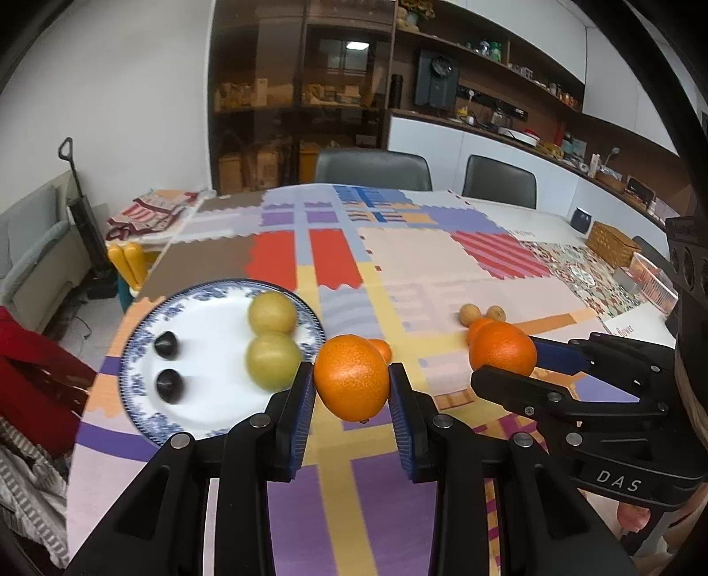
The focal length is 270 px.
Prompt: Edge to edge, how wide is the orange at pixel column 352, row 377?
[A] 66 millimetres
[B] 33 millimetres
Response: B

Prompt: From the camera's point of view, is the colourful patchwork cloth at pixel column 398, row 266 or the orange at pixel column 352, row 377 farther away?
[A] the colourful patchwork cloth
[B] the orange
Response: A

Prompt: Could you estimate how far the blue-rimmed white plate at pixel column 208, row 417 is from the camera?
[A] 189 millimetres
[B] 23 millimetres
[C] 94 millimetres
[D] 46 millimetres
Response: A

